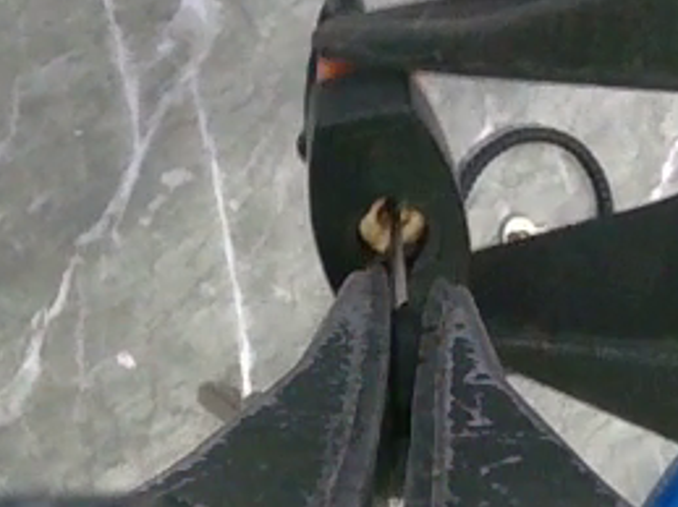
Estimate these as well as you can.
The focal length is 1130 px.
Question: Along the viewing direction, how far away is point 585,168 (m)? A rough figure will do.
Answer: The z-distance from the camera to point 585,168 is 0.40 metres.

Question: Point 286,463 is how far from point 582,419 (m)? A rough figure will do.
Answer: The vector from point 582,419 to point 286,463 has a length of 0.31 metres.

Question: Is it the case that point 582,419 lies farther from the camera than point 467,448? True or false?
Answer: true

